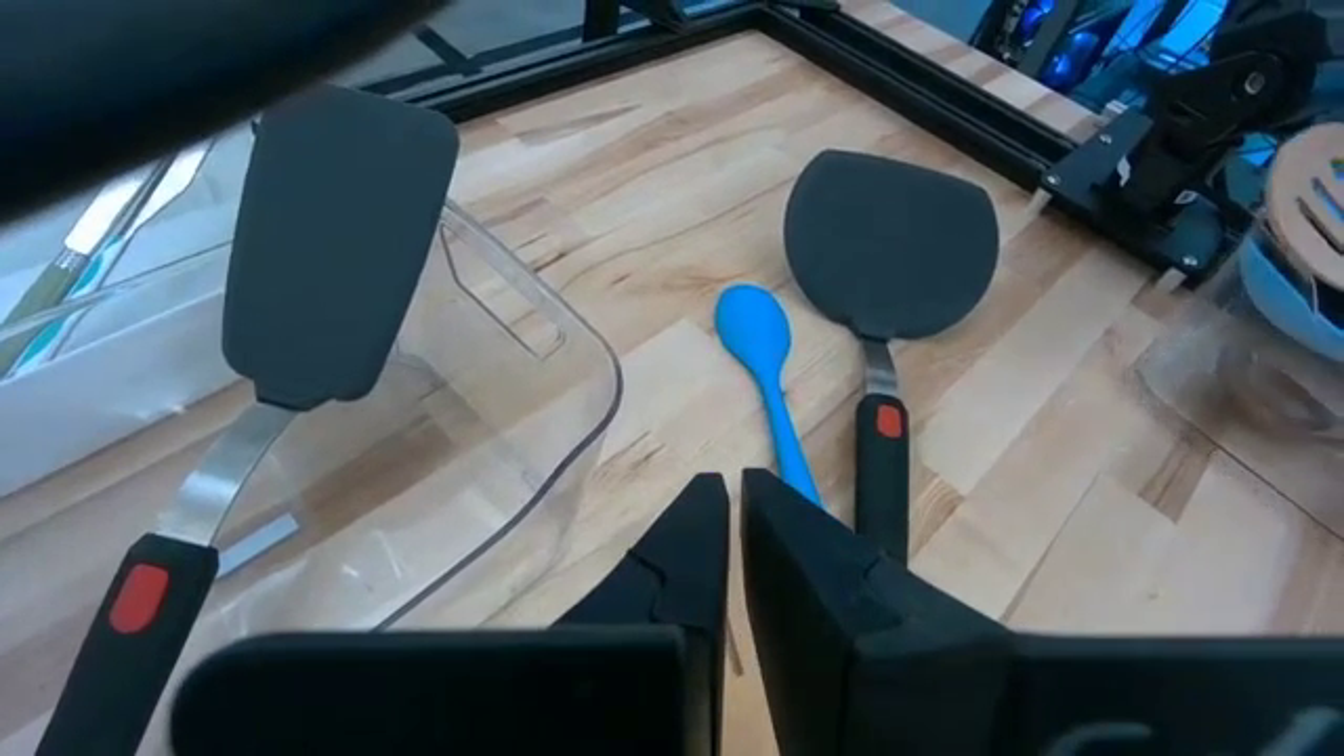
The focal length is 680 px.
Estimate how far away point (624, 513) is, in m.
0.31
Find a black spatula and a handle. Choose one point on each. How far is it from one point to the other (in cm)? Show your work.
Black spatula: at (889, 223), depth ≈ 40.8 cm
Handle: at (164, 576), depth ≈ 20.7 cm
Gap in the image plane ≈ 32.5 cm
Depth gap = 40.8 − 20.7 = 20.1 cm
Distance = √(gap in the image plane² + depth gap²) = √(32.5² + 20.1²) = 38.2 cm
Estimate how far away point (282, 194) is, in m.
0.26
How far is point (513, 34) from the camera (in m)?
2.29
